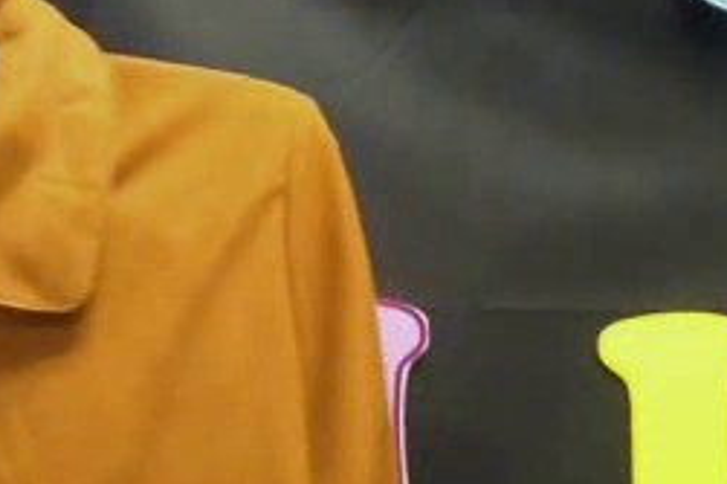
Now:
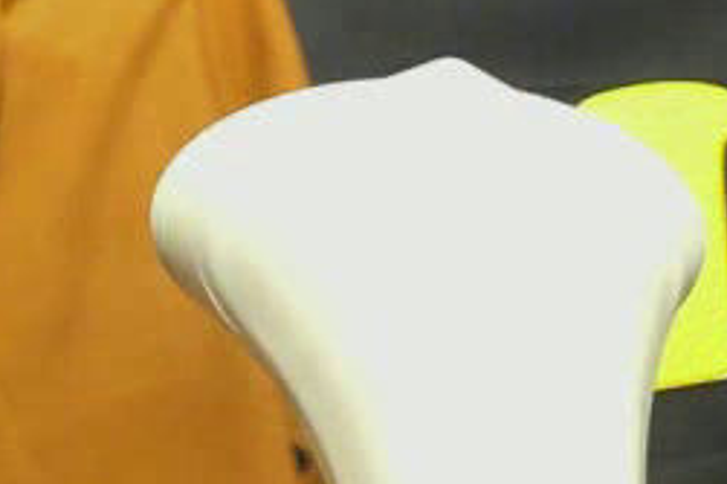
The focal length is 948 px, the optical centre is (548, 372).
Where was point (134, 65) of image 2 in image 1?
[226, 257]
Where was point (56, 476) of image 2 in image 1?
out of view
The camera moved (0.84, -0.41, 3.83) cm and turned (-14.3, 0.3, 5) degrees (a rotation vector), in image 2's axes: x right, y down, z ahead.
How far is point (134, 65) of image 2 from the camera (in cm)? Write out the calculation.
In image 1: (226, 257)
Lens distortion: too large to triangulate
Depth ≈ 28.5 cm
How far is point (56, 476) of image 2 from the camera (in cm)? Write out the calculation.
In image 1: out of view, so can't triangulate
Depth ≈ 29.5 cm
